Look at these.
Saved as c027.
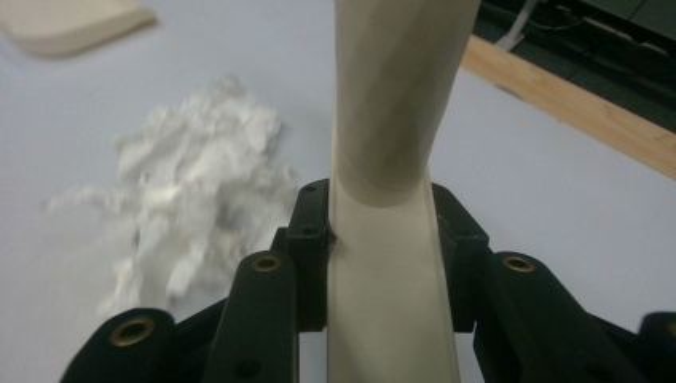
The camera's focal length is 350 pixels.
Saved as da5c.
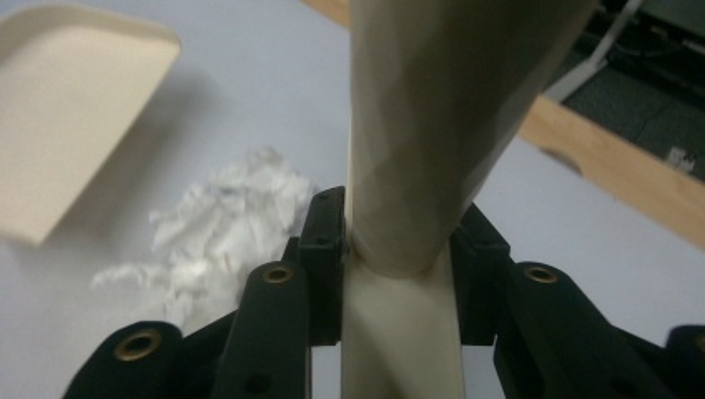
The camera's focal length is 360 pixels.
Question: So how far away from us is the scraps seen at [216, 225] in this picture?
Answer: 8.0 inches

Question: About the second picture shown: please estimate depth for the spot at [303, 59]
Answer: 14.0 inches

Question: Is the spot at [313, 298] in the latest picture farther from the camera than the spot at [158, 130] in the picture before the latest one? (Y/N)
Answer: N

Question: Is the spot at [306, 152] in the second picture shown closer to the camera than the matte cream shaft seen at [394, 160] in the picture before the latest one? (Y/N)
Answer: N

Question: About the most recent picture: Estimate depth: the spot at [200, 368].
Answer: 2.5 inches

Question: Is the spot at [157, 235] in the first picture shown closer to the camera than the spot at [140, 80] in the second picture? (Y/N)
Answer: Y

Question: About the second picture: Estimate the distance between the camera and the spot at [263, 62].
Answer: 13.8 inches

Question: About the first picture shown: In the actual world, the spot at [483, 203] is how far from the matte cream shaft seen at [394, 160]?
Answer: 7.1 inches

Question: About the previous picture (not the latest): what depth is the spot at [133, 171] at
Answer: 6.7 inches

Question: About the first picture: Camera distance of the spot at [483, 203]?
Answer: 9.2 inches

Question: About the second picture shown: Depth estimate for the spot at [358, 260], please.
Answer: 3.5 inches

